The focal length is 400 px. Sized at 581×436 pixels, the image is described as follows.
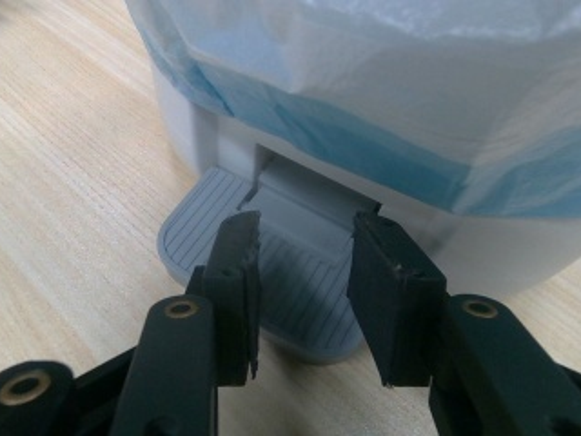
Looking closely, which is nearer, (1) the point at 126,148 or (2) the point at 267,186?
(2) the point at 267,186

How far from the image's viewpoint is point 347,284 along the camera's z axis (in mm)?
99

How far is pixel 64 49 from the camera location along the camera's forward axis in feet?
0.614

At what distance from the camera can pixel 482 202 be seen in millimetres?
81

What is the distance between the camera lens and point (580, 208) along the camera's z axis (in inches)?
3.11

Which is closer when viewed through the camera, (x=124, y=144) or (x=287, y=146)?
(x=287, y=146)

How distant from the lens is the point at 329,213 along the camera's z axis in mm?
108

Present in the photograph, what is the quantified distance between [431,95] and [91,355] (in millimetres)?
105

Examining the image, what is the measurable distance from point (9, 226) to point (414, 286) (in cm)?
12.7

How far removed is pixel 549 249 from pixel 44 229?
0.149 m

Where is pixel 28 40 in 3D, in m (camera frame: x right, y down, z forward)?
(-0.130, -0.088, 0.188)

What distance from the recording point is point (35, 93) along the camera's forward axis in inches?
6.50

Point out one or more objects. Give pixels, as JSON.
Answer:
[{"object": "stiff grey pedal", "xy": [267, 273]}]

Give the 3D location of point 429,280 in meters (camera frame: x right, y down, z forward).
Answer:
(0.024, 0.011, 0.069)

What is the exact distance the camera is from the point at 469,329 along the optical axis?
0.205ft

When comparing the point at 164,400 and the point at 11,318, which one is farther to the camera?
the point at 11,318

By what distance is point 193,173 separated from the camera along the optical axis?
15.0cm

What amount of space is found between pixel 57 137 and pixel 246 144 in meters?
0.097
